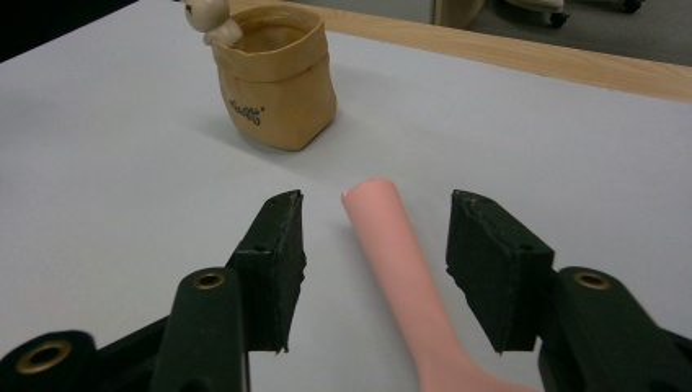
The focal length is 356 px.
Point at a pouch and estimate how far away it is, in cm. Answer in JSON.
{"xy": [278, 82], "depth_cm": 21.6}
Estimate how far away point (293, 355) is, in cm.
16.2
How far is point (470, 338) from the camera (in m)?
0.158
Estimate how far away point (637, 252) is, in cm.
17.6
